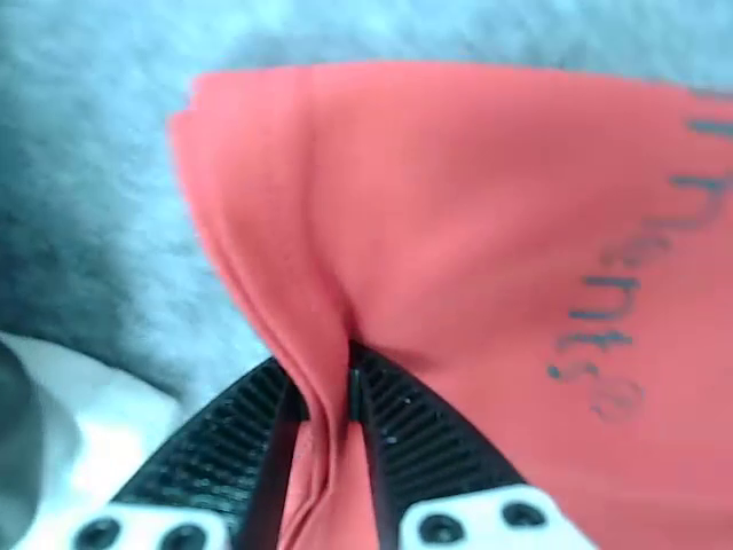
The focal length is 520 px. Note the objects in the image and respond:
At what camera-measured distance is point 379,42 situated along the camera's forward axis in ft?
0.284

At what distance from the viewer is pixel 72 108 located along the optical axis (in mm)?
92

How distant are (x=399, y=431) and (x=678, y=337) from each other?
6.8cm

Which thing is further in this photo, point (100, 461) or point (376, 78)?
point (100, 461)

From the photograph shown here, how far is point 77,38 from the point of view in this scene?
8.6 centimetres

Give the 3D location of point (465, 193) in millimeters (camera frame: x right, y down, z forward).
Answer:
(21, -15, 98)

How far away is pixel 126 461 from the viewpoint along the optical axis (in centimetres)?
11.9

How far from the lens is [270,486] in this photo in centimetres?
9.0

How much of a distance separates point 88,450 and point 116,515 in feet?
0.174

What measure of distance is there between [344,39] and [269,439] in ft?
0.227

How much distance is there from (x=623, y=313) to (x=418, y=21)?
7.4cm

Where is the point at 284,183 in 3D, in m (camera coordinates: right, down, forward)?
(-0.013, -0.016, 0.096)

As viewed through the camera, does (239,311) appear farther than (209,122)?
Yes

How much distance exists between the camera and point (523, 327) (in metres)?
0.115

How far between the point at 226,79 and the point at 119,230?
38 mm

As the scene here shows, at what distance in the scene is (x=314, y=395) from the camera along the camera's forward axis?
111 millimetres

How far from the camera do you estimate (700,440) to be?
12.1 centimetres

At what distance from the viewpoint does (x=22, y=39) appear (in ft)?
0.282

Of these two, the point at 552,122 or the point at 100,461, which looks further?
the point at 100,461

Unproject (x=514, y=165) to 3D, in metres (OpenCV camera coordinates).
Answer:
(0.029, -0.019, 0.096)
